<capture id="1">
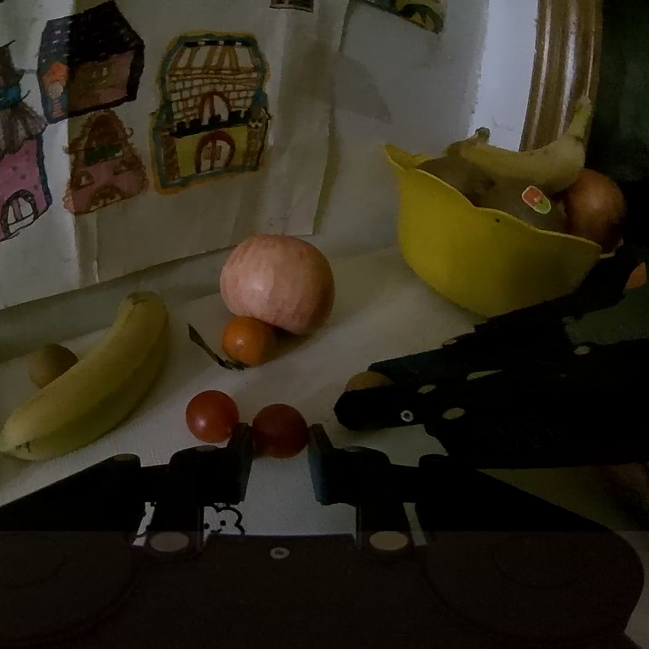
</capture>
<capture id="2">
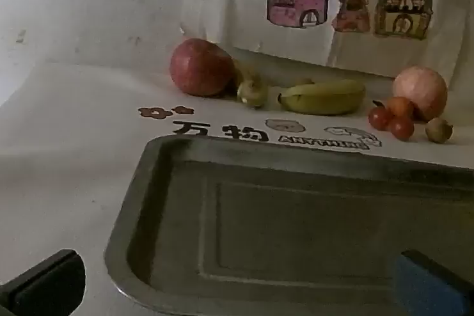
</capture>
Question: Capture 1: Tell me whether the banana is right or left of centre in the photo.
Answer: Left

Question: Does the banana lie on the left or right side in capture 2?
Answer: Right

